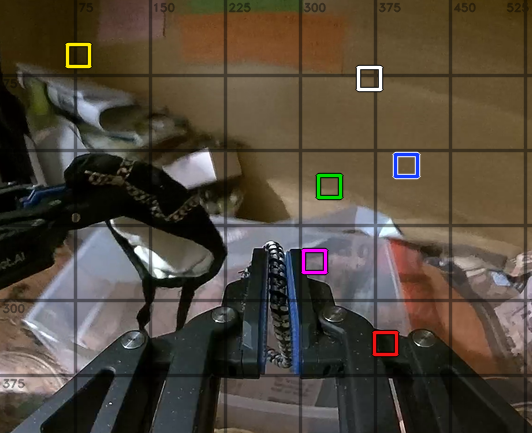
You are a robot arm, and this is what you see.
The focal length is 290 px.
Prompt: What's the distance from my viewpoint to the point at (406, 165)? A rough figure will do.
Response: Approximately 30 centimeters.

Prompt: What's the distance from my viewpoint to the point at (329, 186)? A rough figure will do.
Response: Roughly 35 centimeters from the viewpoint.

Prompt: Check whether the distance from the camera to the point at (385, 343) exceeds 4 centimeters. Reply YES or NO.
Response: YES

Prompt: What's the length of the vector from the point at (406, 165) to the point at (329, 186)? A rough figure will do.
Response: Just about 10 centimeters.

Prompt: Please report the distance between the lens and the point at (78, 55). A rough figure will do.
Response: I'd say 37 centimeters.

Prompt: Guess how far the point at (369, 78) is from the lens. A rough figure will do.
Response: 26 centimeters, roughly.

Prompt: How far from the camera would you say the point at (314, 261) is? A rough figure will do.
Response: About 31 centimeters.

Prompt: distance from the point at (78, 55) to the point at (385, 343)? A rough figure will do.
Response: Approximately 57 centimeters.

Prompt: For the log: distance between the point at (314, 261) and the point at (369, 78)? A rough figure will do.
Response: Approximately 20 centimeters.

